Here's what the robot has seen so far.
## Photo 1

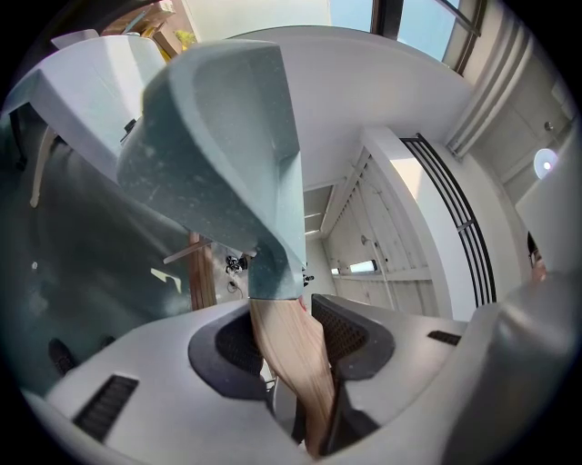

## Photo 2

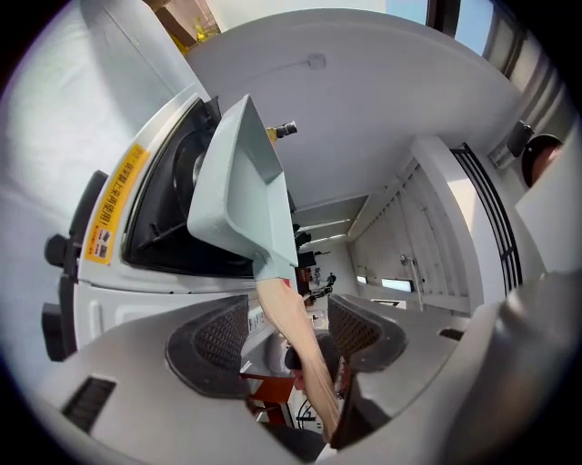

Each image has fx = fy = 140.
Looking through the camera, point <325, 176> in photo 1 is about 2.5m away.
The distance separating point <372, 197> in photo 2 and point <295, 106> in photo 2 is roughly 2.6m.
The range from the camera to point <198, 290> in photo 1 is 1.3m.
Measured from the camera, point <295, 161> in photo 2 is 1.4m away.
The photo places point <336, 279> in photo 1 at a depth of 5.0m.
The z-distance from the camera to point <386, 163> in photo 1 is 1.4m.
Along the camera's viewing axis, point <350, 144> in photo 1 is 1.8m out.
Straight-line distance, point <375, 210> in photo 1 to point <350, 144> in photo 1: 1.2m.
